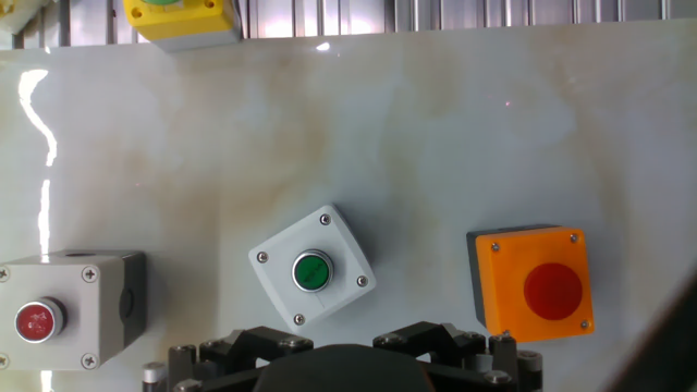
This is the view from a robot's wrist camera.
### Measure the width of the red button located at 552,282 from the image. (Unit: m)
approximately 0.039 m

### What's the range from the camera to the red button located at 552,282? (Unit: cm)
approximately 34.1 cm

